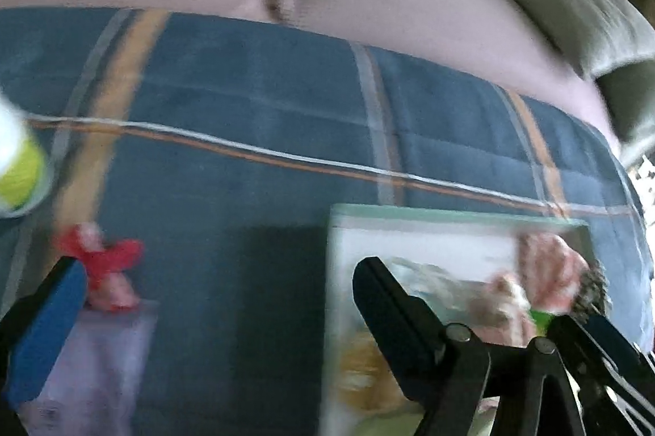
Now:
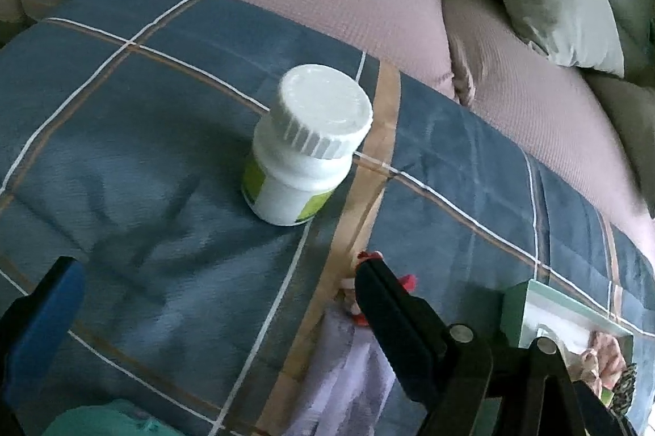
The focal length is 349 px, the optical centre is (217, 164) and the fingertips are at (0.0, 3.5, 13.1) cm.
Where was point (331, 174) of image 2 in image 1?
out of view
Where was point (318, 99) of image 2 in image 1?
out of view
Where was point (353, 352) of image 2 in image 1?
[77, 338]
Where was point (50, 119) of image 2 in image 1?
out of view
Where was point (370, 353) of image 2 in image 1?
[96, 338]
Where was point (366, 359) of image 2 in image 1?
[93, 345]
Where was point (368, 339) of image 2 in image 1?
[92, 322]
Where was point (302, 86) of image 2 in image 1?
out of view
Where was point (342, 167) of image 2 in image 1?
out of view
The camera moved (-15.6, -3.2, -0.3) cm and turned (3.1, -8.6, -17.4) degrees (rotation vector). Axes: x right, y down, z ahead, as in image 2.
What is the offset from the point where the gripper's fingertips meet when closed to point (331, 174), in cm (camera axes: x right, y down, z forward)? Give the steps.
Match in image 1: out of view, so can't triangulate
Depth ≈ 17.6 cm
Right of the camera ≈ 6.0 cm
Down from the camera ≈ 0.5 cm
Offset = (right, down, depth) − fingertips = (6.0, 0.5, 17.6) − (0.0, 3.5, 13.1) = (6.0, -3.0, 4.5) cm
Would closing now pinch that exact spot? no
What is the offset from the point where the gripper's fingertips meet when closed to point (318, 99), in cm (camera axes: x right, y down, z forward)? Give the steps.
Match in image 1: out of view, so can't triangulate
Depth ≈ 16.1 cm
Right of the camera ≈ 4.9 cm
Down from the camera ≈ -3.2 cm
Offset = (right, down, depth) − fingertips = (4.9, -3.2, 16.1) − (0.0, 3.5, 13.1) = (4.9, -6.7, 3.0) cm
Would closing now pinch that exact spot? no
